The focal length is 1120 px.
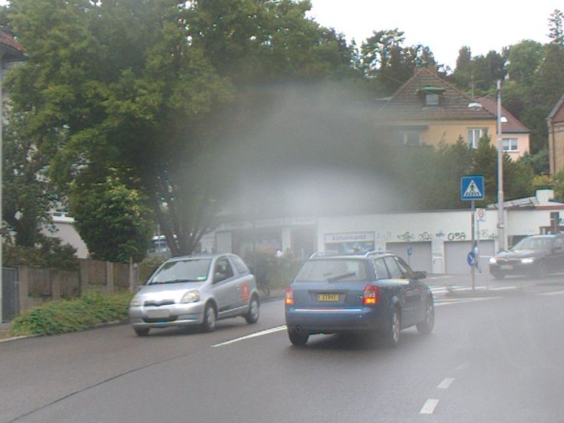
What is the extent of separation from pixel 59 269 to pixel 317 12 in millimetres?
10802

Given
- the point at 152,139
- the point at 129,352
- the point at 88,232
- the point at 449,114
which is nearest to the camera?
the point at 129,352

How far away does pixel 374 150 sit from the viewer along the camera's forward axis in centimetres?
6776

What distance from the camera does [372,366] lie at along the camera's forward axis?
582 inches

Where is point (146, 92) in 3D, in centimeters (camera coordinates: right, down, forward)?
(-344, -290, 2840)

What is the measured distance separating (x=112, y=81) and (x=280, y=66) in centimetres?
485

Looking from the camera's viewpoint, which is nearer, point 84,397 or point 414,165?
point 84,397

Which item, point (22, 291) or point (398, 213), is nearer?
point (22, 291)

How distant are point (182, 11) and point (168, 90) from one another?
6.59 feet

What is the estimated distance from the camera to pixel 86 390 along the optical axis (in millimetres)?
12143

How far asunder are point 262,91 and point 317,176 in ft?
116

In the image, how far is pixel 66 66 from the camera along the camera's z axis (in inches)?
1132

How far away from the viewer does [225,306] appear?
22539 mm

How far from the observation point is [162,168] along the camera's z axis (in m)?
32.3

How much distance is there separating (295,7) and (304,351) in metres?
18.6

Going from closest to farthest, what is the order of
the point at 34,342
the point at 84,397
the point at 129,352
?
the point at 84,397 → the point at 129,352 → the point at 34,342

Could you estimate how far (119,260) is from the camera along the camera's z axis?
41.8 m

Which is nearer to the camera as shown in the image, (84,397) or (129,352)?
(84,397)

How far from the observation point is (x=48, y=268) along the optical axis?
33377mm

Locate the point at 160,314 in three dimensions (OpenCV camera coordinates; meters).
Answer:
(-2.37, 1.91, 21.67)

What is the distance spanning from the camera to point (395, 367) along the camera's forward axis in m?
14.6

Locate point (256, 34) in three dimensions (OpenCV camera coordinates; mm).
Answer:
(-716, -4508, 30136)

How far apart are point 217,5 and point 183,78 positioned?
10.7ft
